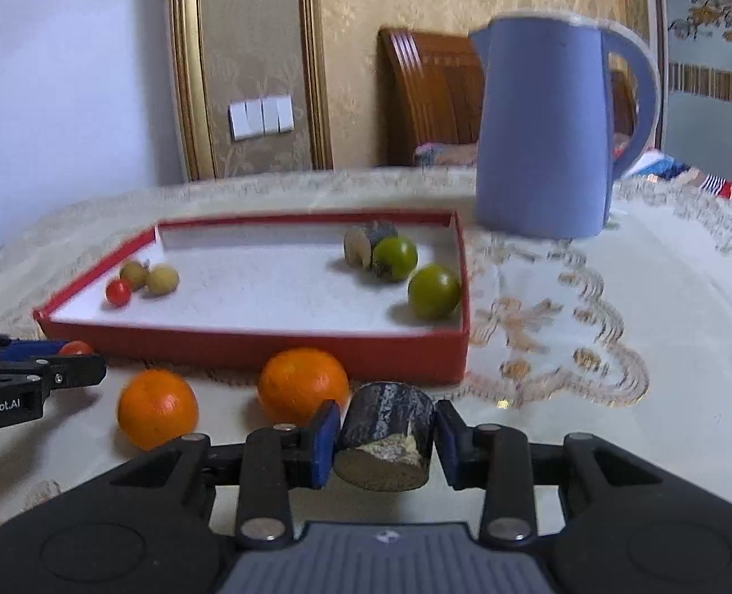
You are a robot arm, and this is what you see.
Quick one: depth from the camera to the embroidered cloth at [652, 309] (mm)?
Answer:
260 millimeters.
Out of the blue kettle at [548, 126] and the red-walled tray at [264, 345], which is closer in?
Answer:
The red-walled tray.
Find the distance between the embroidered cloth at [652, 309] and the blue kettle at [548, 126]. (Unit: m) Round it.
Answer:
0.20 meters.
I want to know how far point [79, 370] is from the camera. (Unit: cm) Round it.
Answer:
18 centimeters.
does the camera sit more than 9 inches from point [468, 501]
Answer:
No.
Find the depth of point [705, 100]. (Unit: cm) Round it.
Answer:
218 centimeters.
